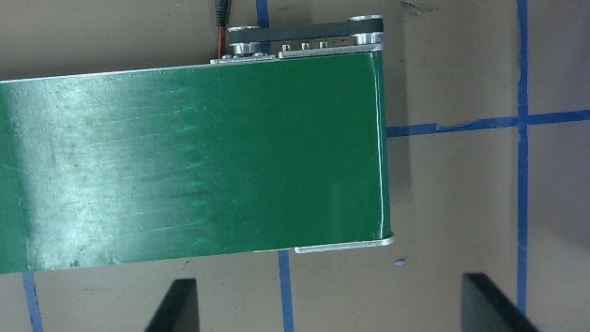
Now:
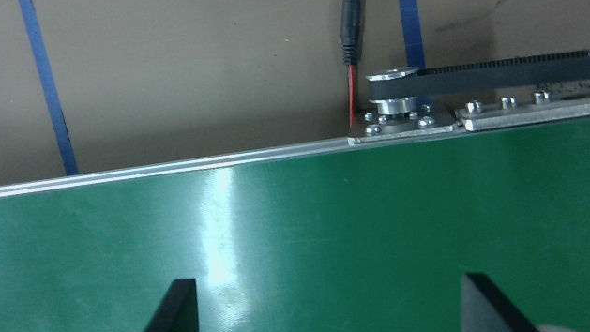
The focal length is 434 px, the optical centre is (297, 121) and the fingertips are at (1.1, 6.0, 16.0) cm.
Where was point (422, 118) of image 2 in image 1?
[257, 52]
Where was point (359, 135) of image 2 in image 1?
[218, 58]
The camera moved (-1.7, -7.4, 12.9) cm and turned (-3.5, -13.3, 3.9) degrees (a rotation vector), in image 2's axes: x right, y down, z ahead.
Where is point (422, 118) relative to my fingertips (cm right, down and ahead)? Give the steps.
Same point in image 1: (257, 52)
Lens distortion: small
With the camera's turn undone = (257, 52) rotated by (3.5, 13.3, -3.9) degrees = (353, 24)
Parallax in y = 24 − 118 = -94 px
Pixels from centre = 24 − 121 = -97 px
Depth = (focal length × move down − pixels from centre × move ahead) ÷ parallax = (434 × (-7.4) − (-97) × 12.9) ÷ (-94) = (-3211.6 − (-1251.3)) ÷ (-94) = -1960.3 ÷ (-94) = 20.9 cm
Right of the camera = (x − centre x) × depth ÷ focal length = (422 − 297) × 20.9 ÷ 434 = 6.0 cm
Down from the camera = (y − centre y) × depth ÷ focal length = (118 − 121) × 20.9 ÷ 434 = -0.1 cm
Offset = (right, down, depth) − fingertips = (6.0, -0.1, 20.9) − (1.1, 6.0, 16.0) = (4.9, -6.1, 4.9) cm
Between the fingers? no
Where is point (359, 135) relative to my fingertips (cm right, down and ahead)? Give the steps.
Same point in image 1: (218, 58)
Lens distortion: small
With the camera's turn undone = (218, 58) rotated by (3.5, 13.3, -3.9) degrees = (314, 34)
Parallax in y = 34 − 135 = -101 px
Pixels from centre = 34 − 121 = -87 px
Depth = (focal length × move down − pixels from centre × move ahead) ÷ parallax = (434 × (-7.4) − (-87) × 12.9) ÷ (-101) = (-3211.6 − (-1122.3)) ÷ (-101) = -2089.3 ÷ (-101) = 20.7 cm
Right of the camera = (x − centre x) × depth ÷ focal length = (359 − 297) × 20.7 ÷ 434 = 3.0 cm
Down from the camera = (y − centre y) × depth ÷ focal length = (135 − 121) × 20.7 ÷ 434 = 0.7 cm
Offset = (right, down, depth) − fingertips = (3.0, 0.7, 20.7) − (1.1, 6.0, 16.0) = (1.9, -5.3, 4.7) cm
Between the fingers? no
